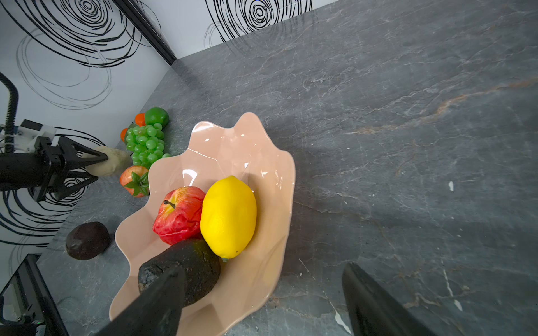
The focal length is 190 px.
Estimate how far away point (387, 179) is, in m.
0.197
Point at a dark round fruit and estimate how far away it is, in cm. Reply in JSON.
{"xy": [88, 238], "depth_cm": 33.6}
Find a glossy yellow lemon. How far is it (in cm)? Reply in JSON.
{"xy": [228, 208], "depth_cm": 19.3}
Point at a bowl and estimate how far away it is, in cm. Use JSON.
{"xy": [238, 151], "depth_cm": 27.1}
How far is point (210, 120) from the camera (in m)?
0.410
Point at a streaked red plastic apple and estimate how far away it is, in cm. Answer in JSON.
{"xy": [176, 225], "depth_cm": 20.6}
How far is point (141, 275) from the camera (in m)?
0.160
